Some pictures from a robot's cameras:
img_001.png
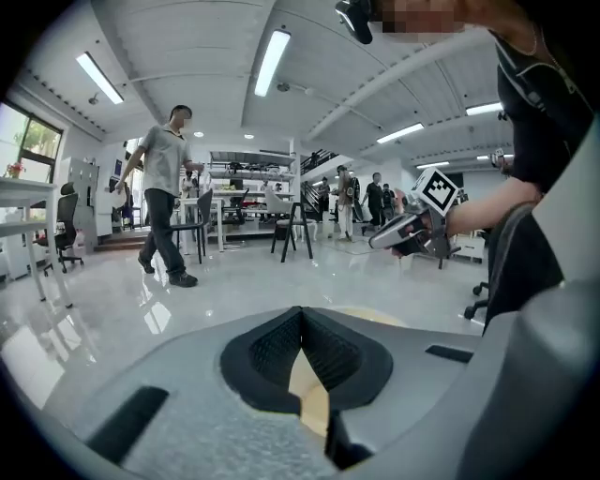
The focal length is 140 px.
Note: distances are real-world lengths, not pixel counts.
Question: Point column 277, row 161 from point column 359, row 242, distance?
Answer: About 2.57 m.

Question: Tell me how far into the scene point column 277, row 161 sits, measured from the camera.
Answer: About 3.10 m.

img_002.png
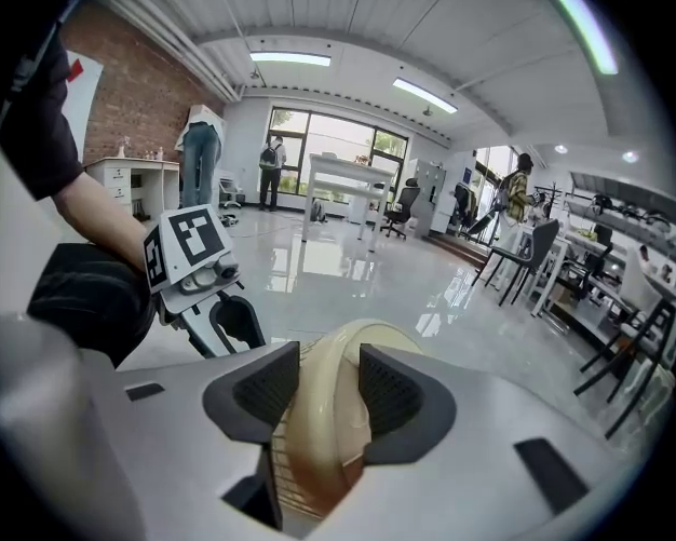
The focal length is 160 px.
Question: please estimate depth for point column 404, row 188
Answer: About 2.93 m.

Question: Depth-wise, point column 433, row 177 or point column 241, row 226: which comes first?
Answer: Point column 241, row 226.

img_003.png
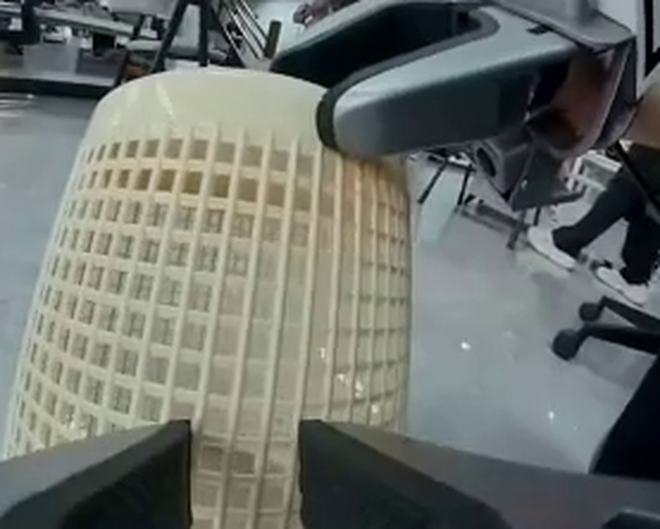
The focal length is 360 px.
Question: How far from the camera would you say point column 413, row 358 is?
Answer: About 0.59 m.

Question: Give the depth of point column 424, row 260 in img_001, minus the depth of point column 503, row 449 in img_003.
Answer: 0.95 m.

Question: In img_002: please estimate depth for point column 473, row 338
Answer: About 0.64 m.

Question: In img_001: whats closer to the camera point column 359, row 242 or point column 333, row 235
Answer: Point column 359, row 242.

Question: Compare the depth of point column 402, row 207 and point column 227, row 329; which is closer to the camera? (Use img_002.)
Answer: Point column 227, row 329.

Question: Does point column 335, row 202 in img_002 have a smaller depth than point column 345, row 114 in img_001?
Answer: No.

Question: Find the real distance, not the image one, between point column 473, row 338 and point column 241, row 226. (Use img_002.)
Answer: About 2.25 m.

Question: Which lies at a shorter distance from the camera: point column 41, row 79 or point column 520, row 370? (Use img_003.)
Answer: Point column 520, row 370.

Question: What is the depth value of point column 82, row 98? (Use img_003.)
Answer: About 2.22 m.

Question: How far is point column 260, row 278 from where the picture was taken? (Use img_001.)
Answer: About 1.08 m.

